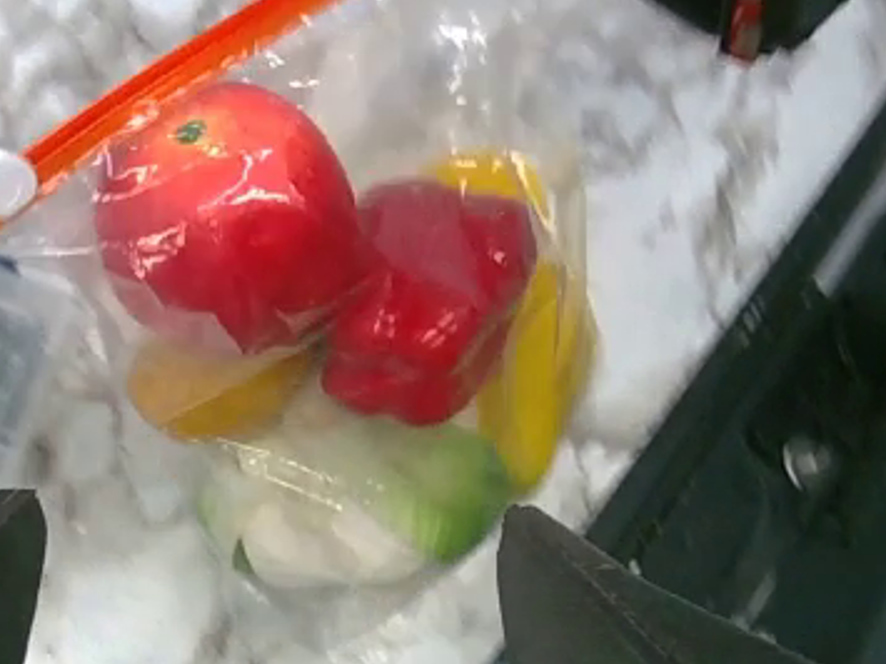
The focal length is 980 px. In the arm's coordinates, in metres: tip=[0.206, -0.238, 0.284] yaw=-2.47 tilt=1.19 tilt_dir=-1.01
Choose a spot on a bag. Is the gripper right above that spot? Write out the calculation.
Bag: pixel (388, 333)
Where the gripper would land: (115, 642)
Gap right in the image ≈ 0.068 m
Gap up in the image ≈ 0.086 m
Image right, in the arm's axes = (cos(yaw), sin(yaw)) = (cos(-2.47), sin(-2.47)) = (-0.783, -0.622)
Image up, in the arm's axes = (-sin(yaw), cos(yaw)) = (0.622, -0.783)
Move = gap right * image right + gap up * image up = 0.068 * (-0.783, -0.622) + 0.086 * (0.622, -0.783) = (0.000, -0.110) m
Target = tip + move = (0.206, -0.238) + (0.000, -0.110) = (0.206, -0.348) m
Length of the move = sqrt(0.000^2 + (-0.110)^2) = 0.110 m
Lined up (within 0.02 m)? 0.110 >= 0.02, so no
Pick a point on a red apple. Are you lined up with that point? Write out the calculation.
Red apple: pixel (223, 205)
Where the gripper would land: (115, 642)
Gap right in the image ≈ 0.009 m
Gap up in the image ≈ 0.106 m
Image right, in the arm's axes = (cos(yaw), sin(yaw)) = (cos(-2.47), sin(-2.47)) = (-0.783, -0.622)
Image up, in the arm's axes = (-sin(yaw), cos(yaw)) = (0.622, -0.783)
Move = gap right * image right + gap up * image up = 0.009 * (-0.783, -0.622) + 0.106 * (0.622, -0.783) = (0.059, -0.089) m
Target = tip + move = (0.206, -0.238) + (0.059, -0.089) = (0.265, -0.327) m
Length of the move = sqrt(0.059^2 + (-0.089)^2) = 0.107 m
Lined up (within 0.02 m)? 0.107 >= 0.02, so no
